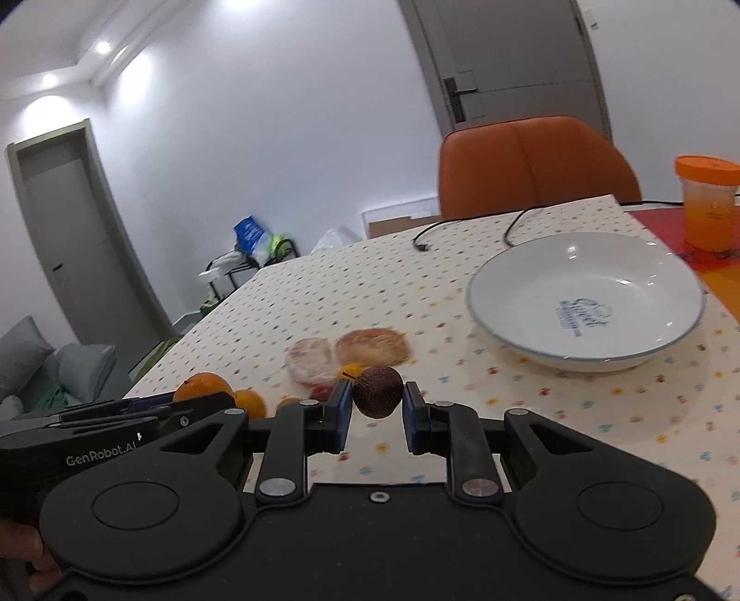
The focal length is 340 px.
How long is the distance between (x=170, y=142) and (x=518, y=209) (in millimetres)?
2331

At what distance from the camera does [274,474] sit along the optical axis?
0.200ft

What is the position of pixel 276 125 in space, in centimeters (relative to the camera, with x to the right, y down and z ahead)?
(-58.8, -102.7, 170.7)

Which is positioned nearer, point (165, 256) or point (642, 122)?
point (642, 122)

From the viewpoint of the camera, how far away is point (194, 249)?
7.517 feet

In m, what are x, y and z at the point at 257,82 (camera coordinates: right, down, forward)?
(-0.699, -1.285, 1.583)

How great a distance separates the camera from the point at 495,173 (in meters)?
0.643

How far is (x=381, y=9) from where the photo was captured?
49.37 inches

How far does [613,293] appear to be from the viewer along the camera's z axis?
26.5cm

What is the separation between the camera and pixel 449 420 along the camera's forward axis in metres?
0.091

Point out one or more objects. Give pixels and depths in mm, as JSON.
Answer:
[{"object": "white bowl", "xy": [648, 259], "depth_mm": 254}, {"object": "dark brown fruit", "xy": [377, 391], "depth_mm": 136}]

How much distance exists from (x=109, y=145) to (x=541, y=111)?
3093 mm

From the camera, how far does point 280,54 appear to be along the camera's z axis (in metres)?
1.475

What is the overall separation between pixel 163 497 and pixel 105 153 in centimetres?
315.7

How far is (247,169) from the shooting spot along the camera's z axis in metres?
1.884

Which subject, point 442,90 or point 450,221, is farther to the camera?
point 442,90

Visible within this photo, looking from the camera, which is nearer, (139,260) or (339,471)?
(339,471)

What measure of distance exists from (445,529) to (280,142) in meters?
2.051
